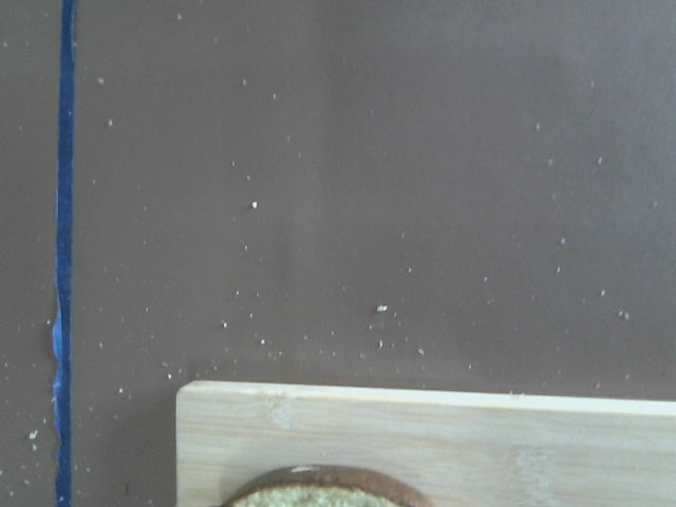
- Of the spot at <20, 81> and the spot at <532, 306>, which lies nearer to the camera? Reply in plain English.
- Between the spot at <20, 81> and the spot at <532, 306>, the one closer to the camera is the spot at <532, 306>.
- How far is the spot at <231, 162> from where the picture was taken? Reply in plain English.
- The spot at <231, 162> is at a depth of 247 mm.
- Estimate depth: the spot at <496, 271>. Reply in plain English.
- Looking through the camera, the spot at <496, 271> is about 222 mm away.
- Which is nearer in depth, the spot at <504, 408> or the spot at <51, 135>? Reply in plain English.
- Of the spot at <504, 408> and the spot at <51, 135>, the one in front from the camera's view is the spot at <504, 408>.
- Need depth of the spot at <397, 419> from the camera. Reply in plain English.
- The spot at <397, 419> sits 215 mm from the camera.
- Say how far the spot at <532, 306> is from the spot at <231, 162>. Reply in plain English.
- The estimated distance from the spot at <231, 162> to the spot at <532, 306> is 160 mm.
